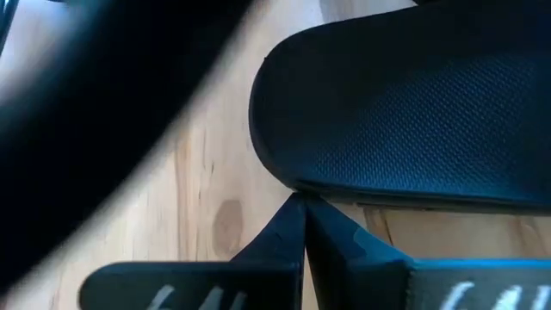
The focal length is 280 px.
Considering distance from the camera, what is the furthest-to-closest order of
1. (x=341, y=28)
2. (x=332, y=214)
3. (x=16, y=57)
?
(x=16, y=57), (x=341, y=28), (x=332, y=214)

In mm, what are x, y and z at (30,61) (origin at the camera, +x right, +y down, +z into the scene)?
(-229, -87, 253)

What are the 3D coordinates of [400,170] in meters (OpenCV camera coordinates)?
(0.045, 0.005, 0.102)

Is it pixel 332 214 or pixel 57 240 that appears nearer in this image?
pixel 332 214

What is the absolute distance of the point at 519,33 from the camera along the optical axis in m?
0.110

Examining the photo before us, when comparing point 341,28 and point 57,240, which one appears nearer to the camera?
point 341,28

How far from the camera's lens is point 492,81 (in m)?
0.107

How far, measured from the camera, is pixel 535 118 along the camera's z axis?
100 millimetres

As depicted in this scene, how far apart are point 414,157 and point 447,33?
5.8 centimetres

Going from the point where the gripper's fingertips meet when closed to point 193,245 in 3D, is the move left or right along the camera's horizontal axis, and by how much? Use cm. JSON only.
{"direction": "left", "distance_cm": 5.4}

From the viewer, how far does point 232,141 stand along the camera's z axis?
0.154 m

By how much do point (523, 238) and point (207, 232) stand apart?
131 mm

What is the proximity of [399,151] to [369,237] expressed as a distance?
0.048 metres

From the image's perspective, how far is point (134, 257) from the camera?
0.149 meters

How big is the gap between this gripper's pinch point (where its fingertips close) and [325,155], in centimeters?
2.0

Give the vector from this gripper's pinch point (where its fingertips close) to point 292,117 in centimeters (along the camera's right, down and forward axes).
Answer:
(-0.5, -3.5, 1.2)

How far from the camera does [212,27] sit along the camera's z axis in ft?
0.624

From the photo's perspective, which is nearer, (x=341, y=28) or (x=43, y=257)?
(x=341, y=28)

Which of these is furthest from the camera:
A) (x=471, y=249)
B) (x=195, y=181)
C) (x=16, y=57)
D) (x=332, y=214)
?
(x=16, y=57)

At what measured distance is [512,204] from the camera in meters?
0.093

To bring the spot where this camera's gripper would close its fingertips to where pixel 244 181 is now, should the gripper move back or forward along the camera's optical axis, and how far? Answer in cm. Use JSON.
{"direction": "forward", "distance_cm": 3.4}

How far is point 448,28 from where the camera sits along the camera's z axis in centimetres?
11.8

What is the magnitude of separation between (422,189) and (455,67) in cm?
5.4

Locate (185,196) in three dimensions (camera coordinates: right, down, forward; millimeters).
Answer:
(-51, 22, 152)

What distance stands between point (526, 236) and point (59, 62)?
1.082 ft

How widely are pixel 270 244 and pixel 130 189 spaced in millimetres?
134

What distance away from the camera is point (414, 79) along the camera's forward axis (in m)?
0.113
